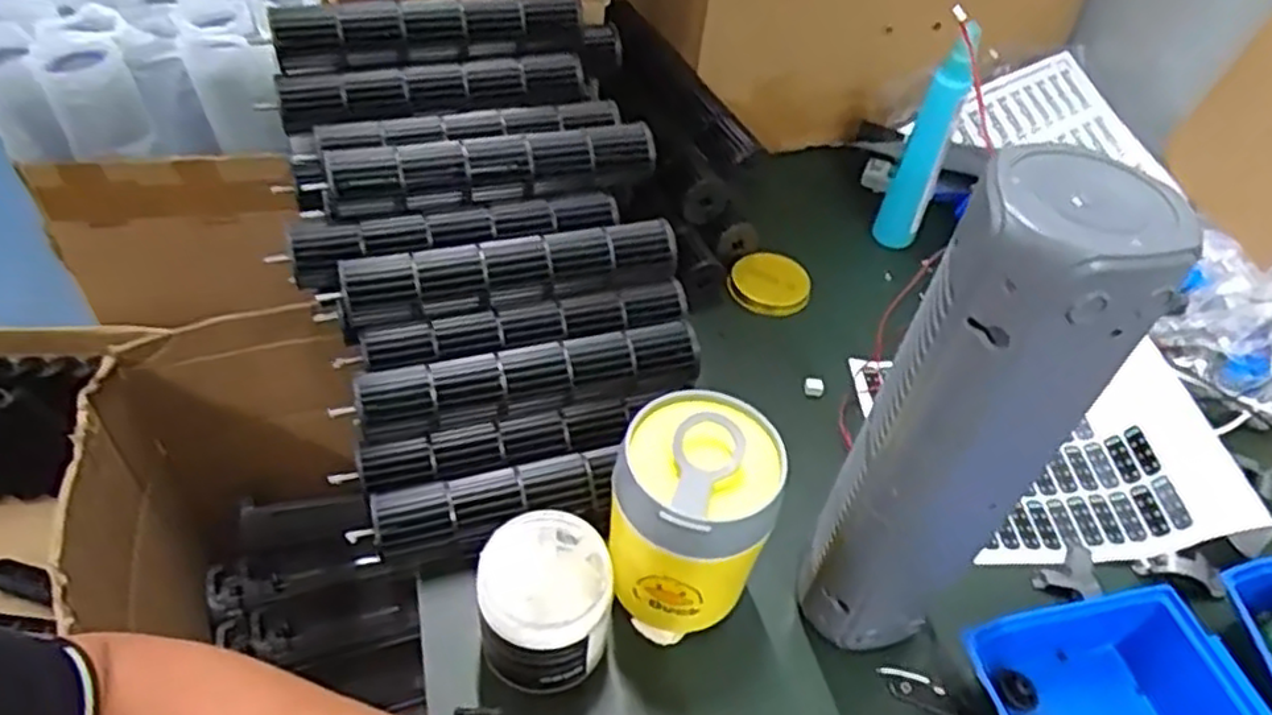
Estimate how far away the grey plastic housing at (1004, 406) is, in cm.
40.9
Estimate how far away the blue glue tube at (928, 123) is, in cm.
74.2
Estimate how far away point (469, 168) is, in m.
0.573
